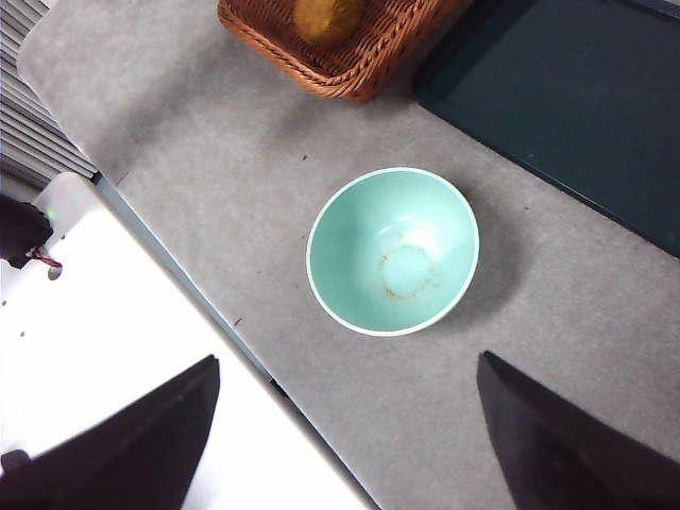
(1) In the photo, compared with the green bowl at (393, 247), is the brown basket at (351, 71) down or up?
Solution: up
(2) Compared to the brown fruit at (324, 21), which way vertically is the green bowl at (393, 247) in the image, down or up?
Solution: down
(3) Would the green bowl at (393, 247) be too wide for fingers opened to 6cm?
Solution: yes
